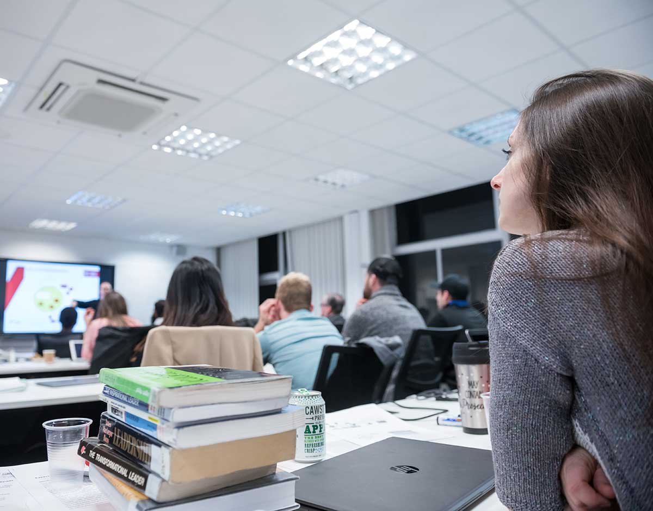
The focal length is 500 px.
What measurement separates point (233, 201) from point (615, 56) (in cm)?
432

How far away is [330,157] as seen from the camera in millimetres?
4684

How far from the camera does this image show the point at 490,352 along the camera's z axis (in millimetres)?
680

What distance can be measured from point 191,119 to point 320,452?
3.32 meters

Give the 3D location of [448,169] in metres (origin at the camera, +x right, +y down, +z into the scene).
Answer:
(1.26, -0.89, 5.19)

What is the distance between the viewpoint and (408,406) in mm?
1631

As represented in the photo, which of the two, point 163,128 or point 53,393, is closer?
point 53,393

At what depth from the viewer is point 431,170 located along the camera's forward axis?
5.20 metres

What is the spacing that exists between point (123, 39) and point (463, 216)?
477cm

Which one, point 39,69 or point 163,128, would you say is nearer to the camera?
point 39,69

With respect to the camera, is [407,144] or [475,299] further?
[475,299]

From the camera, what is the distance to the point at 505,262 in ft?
2.18

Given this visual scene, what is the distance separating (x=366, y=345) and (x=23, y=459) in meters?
1.50

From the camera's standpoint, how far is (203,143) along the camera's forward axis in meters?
4.41

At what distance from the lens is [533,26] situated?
2705 millimetres

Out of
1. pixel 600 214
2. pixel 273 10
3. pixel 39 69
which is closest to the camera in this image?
pixel 600 214

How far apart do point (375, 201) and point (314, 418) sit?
558 cm

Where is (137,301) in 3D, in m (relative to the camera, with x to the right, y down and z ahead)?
(-3.25, 0.79, 8.66)

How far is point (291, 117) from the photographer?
12.4 ft

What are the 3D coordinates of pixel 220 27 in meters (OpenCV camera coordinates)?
(-0.56, -1.19, 2.63)

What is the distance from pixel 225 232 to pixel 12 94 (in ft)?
16.3

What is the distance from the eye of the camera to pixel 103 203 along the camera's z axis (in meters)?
6.20

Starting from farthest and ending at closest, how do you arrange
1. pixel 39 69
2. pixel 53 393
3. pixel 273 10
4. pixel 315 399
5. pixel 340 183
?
pixel 340 183 > pixel 39 69 > pixel 273 10 > pixel 53 393 > pixel 315 399
